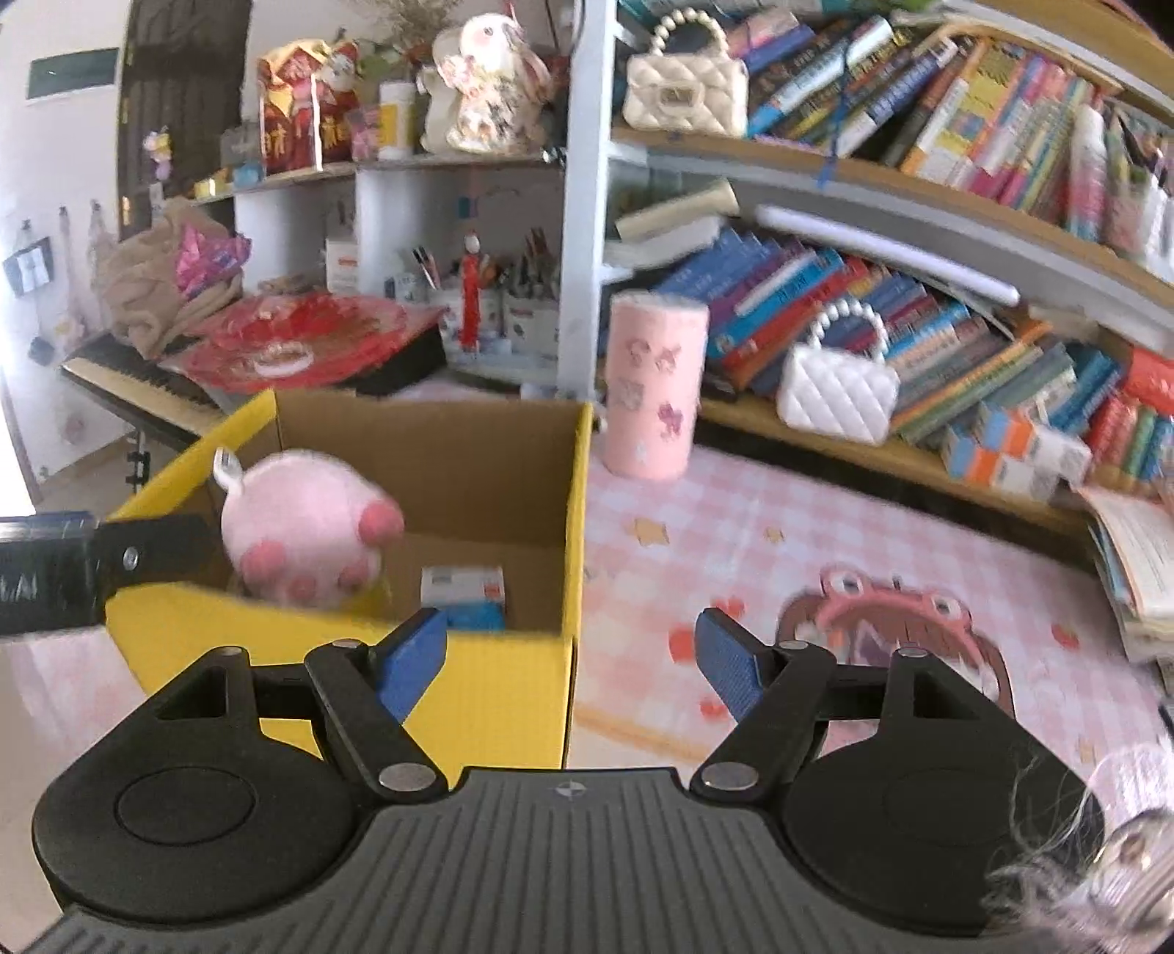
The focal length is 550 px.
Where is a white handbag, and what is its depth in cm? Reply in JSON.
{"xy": [682, 91], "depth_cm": 42.7}
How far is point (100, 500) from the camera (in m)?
1.607
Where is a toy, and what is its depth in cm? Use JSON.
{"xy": [503, 84], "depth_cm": 50.1}
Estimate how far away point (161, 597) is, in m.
0.178
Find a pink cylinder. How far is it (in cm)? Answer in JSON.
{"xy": [658, 332], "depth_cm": 44.1}
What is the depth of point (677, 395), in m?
0.468
